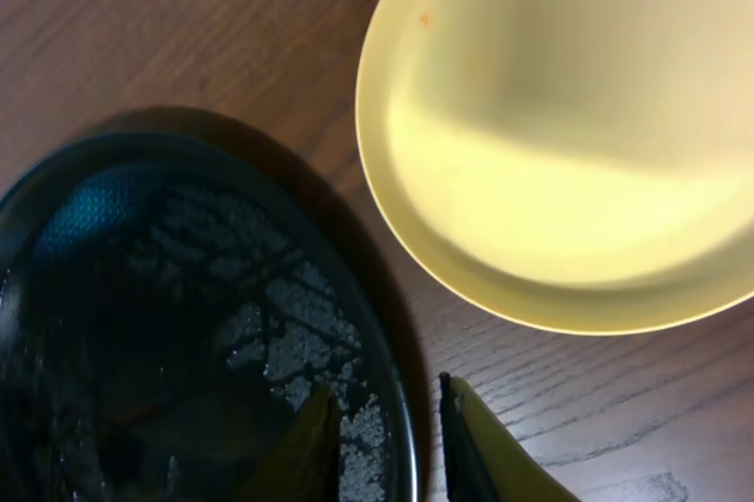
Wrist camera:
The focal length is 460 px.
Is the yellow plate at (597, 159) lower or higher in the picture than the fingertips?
higher
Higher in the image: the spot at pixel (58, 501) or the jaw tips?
the jaw tips
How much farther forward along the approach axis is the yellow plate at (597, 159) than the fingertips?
12.3 cm
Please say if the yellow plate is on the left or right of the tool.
right
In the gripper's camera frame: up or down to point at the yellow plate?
up
